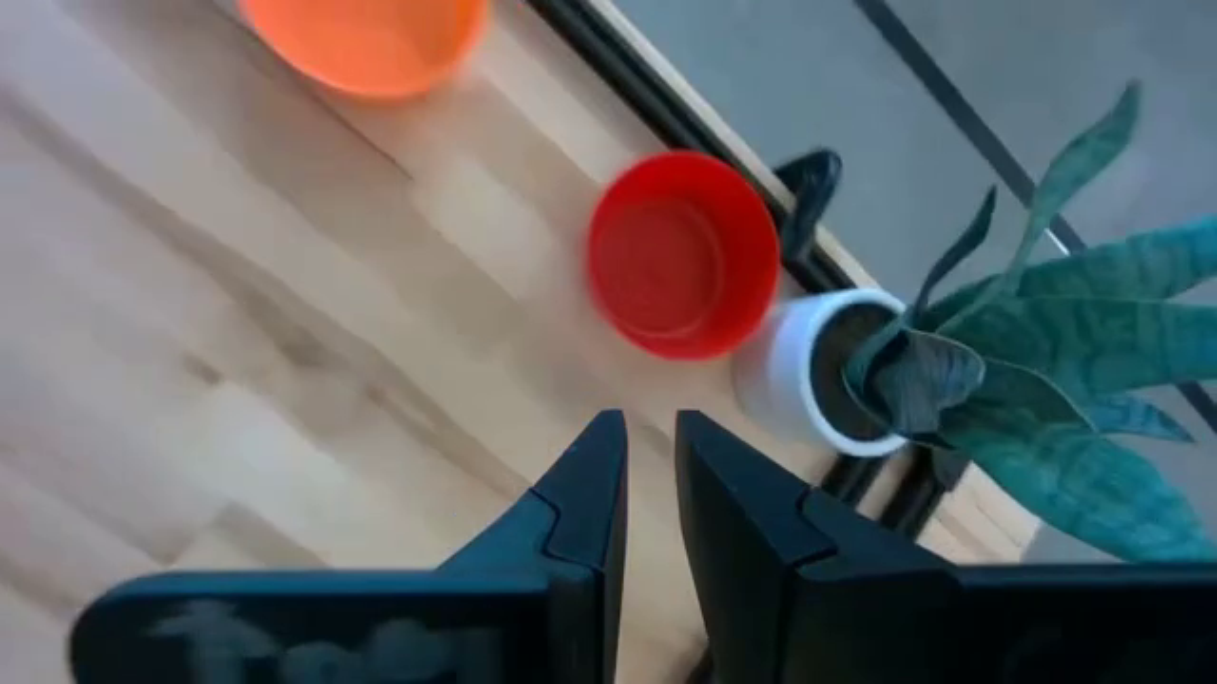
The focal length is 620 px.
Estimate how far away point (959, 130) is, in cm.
160.2
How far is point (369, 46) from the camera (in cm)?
34.1
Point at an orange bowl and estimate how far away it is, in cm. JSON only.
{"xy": [377, 48], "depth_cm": 34.2}
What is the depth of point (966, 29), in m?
1.64
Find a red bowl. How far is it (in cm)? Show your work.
Position in the image: (681, 244)
Opposite edges: (588, 255), (778, 255)
Span in pixels = 778 - 588 = 190 px
Real span ≈ 11.3 cm
Distance = focal length * real span / span in pixels = 620 * 11.3 / 190 = 36.9 cm
